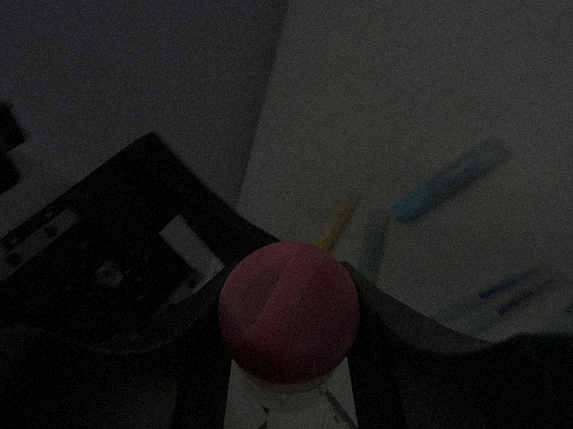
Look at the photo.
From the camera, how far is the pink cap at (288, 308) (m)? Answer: 0.099 m or so.
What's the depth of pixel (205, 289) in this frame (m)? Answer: About 0.110 m from the camera.
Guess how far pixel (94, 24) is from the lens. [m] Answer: That's 0.626 m.
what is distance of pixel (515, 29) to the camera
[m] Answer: 0.300 m, roughly.
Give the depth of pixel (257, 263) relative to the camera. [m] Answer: That's 0.110 m.
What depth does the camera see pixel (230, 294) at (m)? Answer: Roughly 0.106 m from the viewpoint.
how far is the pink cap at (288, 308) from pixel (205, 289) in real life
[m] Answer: I'd say 0.029 m.
